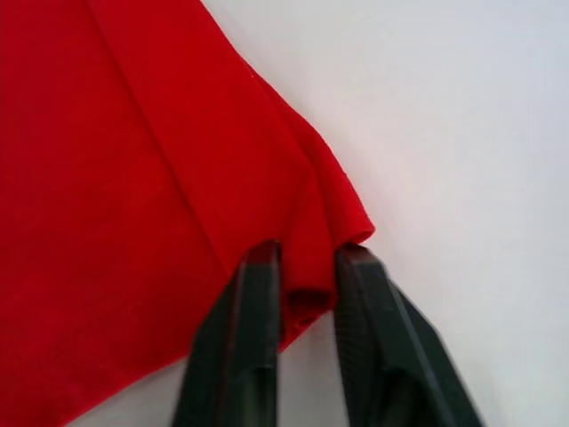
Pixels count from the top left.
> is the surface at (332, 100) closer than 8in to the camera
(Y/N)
Y.
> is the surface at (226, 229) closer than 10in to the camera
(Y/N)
Y.
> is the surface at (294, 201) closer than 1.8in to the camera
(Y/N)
N.
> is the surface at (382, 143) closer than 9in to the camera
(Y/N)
Y.
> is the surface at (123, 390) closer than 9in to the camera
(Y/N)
Y.
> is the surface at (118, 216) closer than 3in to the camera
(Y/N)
N.
